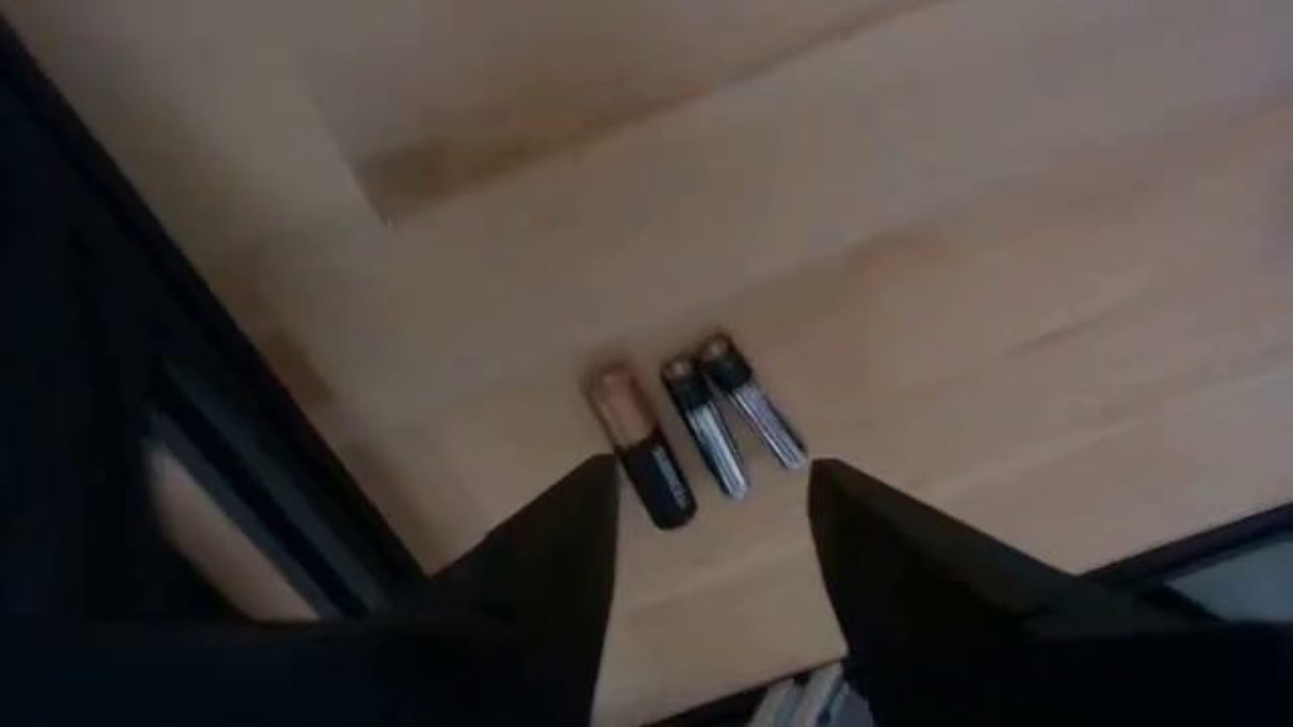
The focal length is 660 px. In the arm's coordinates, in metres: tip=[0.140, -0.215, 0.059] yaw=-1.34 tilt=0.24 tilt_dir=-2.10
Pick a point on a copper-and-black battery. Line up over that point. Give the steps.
Copper-and-black battery: pixel (617, 396)
Spot straight below the gripper: (646, 321)
Error right in the picture ≈ -0.008 m
Error up in the picture ≈ -0.018 m
Picture right, in the arm's axes = (cos(yaw), sin(yaw)) = (cos(-1.34), sin(-1.34)) = (0.229, -0.973)
Picture up, in the arm's axes = (-sin(yaw), cos(yaw)) = (0.973, 0.229)
Move = error right × picture right + error up × picture up = -0.008 × (0.229, -0.973) + (-0.018) × (0.973, 0.229) = (-0.019, 0.004) m
Goal = tip + move = (0.140, -0.215) + (-0.019, 0.004) = (0.121, -0.211) m
Distance to move = √((-0.019)² + 0.004²) = 0.019 m
Lined up already (within 0.02 m)? 0.019 < 0.02, so yes
